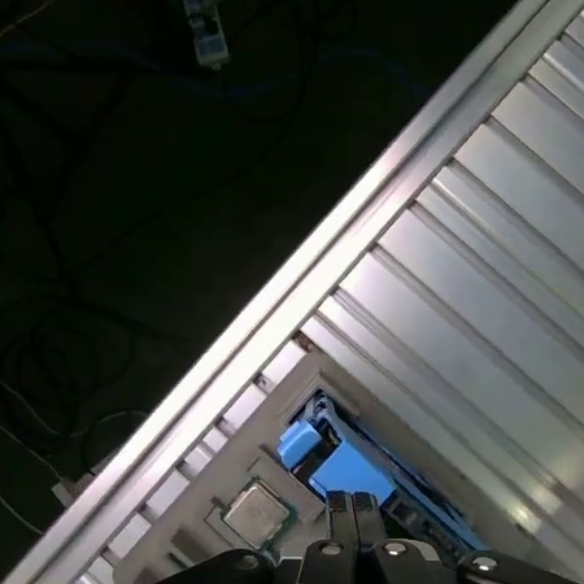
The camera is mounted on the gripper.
**Question:** Using a heat-style depth colormap where near is light and far is dark, would the processor chip at [255, 510] or the disk be the lighter patch? Answer the processor chip at [255, 510] or the disk.
**Answer:** The disk

**Question:** For which would a laser rangefinder at the camera measure a longer light flight time: the processor chip at [255, 510] or the disk?
**Answer:** The processor chip

